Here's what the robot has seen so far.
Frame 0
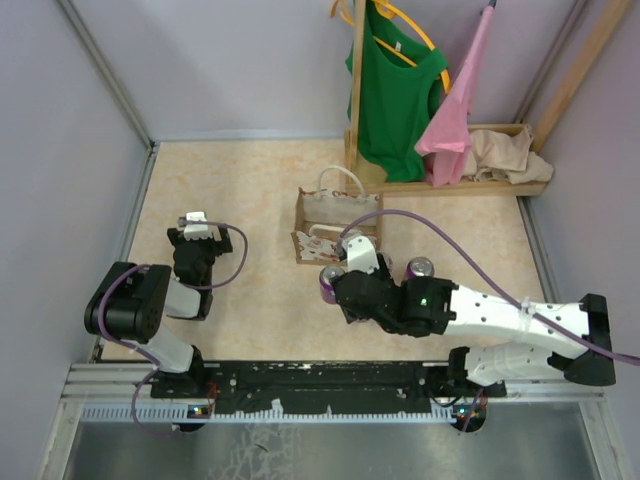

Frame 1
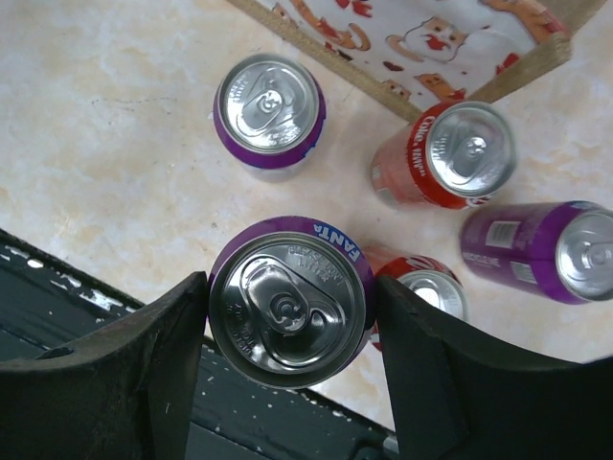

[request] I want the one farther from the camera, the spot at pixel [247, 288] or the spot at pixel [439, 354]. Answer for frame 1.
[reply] The spot at pixel [247, 288].
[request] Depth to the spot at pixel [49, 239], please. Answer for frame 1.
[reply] 306 millimetres.
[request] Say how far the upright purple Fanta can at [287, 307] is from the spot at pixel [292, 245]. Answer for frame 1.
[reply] 21 millimetres.
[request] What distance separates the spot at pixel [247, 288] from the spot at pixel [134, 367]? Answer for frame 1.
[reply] 53 millimetres.
